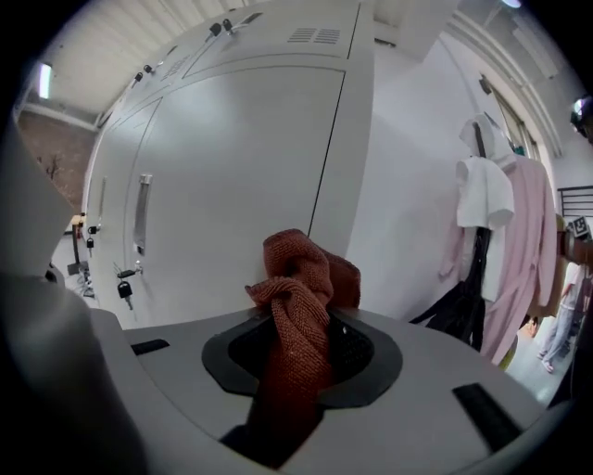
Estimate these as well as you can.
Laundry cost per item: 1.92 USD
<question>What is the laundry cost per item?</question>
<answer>1.92 USD</answer>
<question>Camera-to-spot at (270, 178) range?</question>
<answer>9.3 cm.</answer>
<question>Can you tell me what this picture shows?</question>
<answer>A wide-angle view from a gripper holding a bunched-up fabric in front of pale metal cabinets, with clothes hanging on the right.</answer>
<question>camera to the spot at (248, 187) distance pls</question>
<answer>9.5 cm.</answer>
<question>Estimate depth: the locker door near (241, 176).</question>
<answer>9.6 cm.</answer>
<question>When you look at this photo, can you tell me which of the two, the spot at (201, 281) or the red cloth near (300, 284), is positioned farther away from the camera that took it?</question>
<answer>The spot at (201, 281).</answer>
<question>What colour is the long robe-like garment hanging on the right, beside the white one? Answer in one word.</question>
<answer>Pink</answer>
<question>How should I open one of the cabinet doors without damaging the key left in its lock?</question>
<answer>Turn the key gently to unlock it if needed, then pull the door by its handle rather than by the key.</answer>
